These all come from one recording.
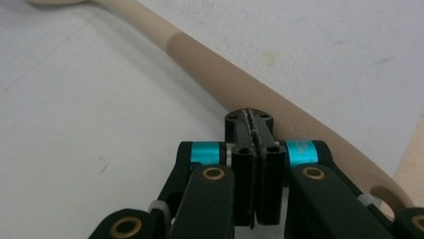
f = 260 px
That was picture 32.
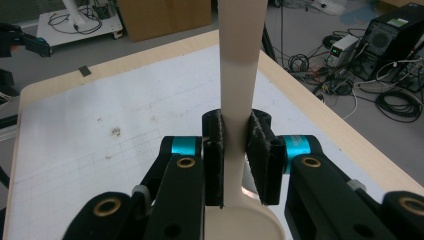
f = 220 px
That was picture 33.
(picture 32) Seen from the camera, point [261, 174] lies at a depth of 2.9 in.
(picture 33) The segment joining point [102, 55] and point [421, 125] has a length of 87.9 in.
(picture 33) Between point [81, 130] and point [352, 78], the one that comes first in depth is point [81, 130].
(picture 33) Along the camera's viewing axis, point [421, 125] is 47.3 in out.
